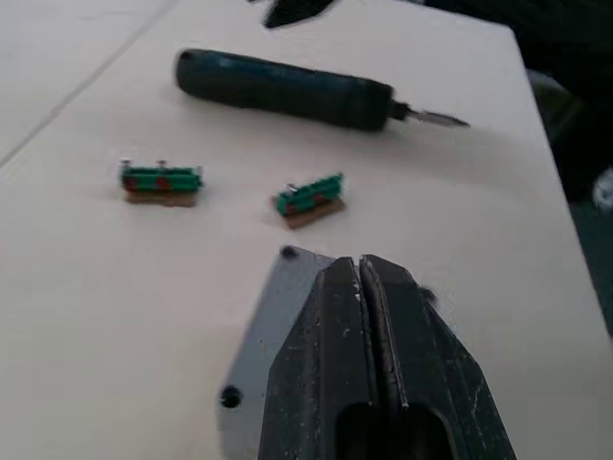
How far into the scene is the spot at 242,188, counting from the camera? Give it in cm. 27.9 cm
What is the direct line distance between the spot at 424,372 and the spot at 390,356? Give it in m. 0.005 m
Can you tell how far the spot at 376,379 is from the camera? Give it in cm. 6.1 cm
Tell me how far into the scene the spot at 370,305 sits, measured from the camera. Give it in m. 0.073 m
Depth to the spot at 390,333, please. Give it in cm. 6.5 cm
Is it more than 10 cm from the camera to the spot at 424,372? no
